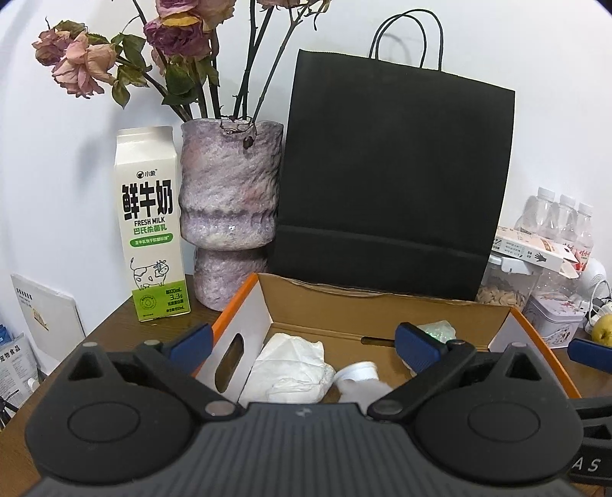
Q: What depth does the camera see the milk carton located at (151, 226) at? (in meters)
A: 0.283 meters
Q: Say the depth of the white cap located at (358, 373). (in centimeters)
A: 22.2 centimeters
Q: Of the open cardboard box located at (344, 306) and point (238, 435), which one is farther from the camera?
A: The open cardboard box located at (344, 306)
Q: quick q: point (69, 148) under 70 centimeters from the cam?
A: Yep
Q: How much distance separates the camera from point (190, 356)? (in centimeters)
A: 11.0 centimeters
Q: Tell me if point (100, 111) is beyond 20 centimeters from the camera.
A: Yep
